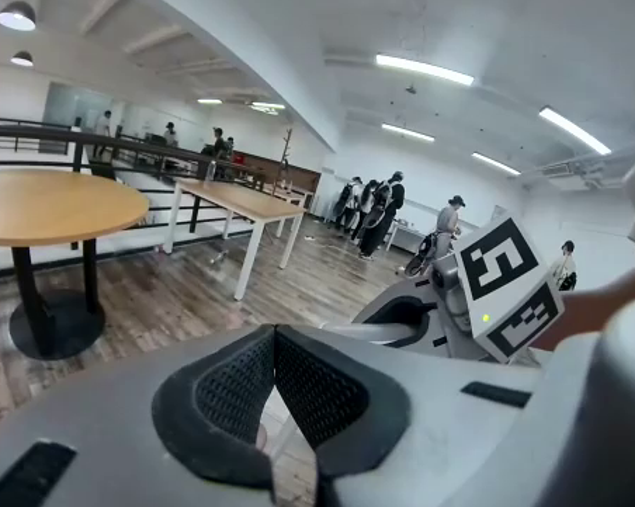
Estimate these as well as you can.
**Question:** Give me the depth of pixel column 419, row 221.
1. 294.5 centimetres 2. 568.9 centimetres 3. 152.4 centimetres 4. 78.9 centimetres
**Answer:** 2.

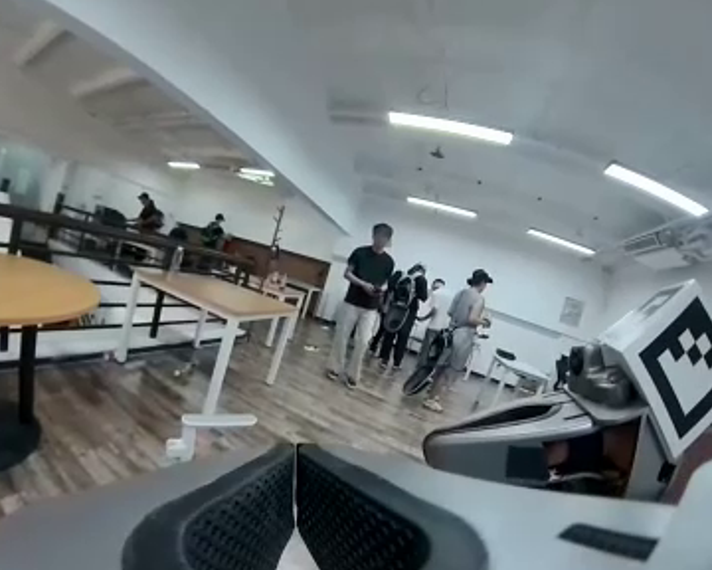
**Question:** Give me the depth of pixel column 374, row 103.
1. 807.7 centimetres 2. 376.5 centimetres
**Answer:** 2.

